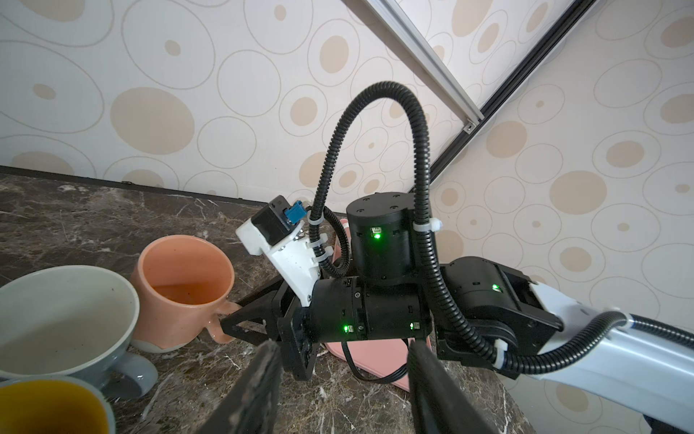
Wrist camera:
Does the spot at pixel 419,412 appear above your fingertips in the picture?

No.

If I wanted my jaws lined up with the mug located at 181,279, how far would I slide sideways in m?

Left by 0.196m.

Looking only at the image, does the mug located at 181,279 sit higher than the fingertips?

Yes.

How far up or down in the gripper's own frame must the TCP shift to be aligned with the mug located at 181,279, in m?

Down by 0.109m.

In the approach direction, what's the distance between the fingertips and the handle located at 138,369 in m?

0.060m.

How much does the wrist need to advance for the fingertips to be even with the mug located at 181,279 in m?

0.174m.

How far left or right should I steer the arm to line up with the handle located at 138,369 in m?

Left by 0.159m.

